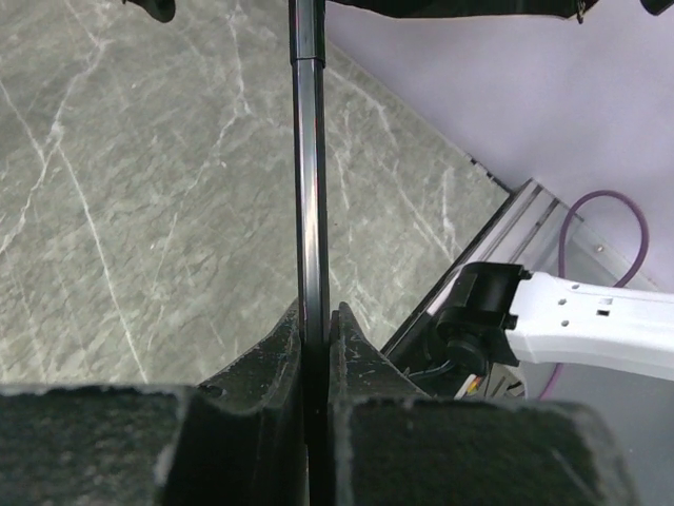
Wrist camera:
The shaft at (310, 190) or the spot at (22, 275), which one's closer?
=> The shaft at (310, 190)
Report the depth value at the spot at (375, 37). In cm, please. Roughly is fine.
=> 64cm
What is the true 3D distance from the spot at (662, 179) to the shaft at (310, 190)? In cm, please. Roughly is fine.
=> 57cm
Depth reading at the spot at (87, 74)? In cm, please. Roughly is fine.
=> 55cm
distance from the spot at (87, 74) to the spot at (22, 275)? In cm, please. Roughly is fine.
=> 26cm
the depth at the spot at (517, 179)? In cm, please. Roughly is fine.
=> 65cm
